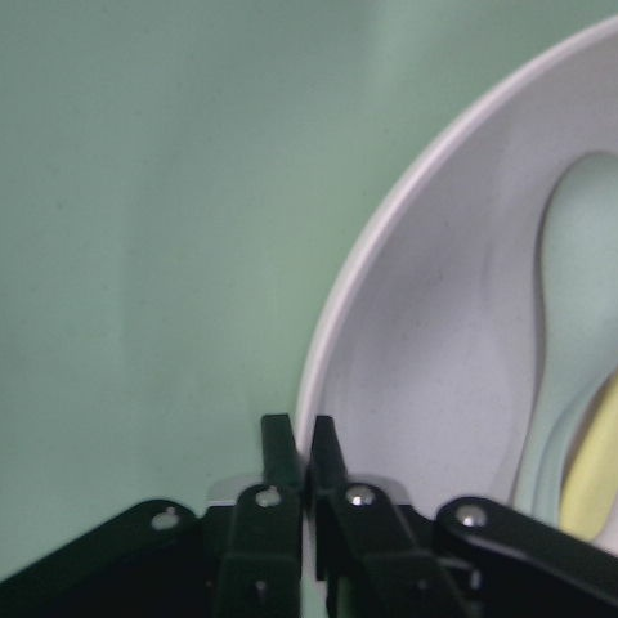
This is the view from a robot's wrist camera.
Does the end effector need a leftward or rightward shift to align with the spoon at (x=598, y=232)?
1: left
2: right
2: right
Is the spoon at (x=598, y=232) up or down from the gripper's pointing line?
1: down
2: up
2: up
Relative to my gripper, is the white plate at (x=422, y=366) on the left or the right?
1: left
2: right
2: right
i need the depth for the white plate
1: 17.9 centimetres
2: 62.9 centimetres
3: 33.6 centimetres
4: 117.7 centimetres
1: 17.9 centimetres
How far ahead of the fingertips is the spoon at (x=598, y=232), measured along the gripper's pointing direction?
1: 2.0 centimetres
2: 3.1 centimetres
2: 3.1 centimetres
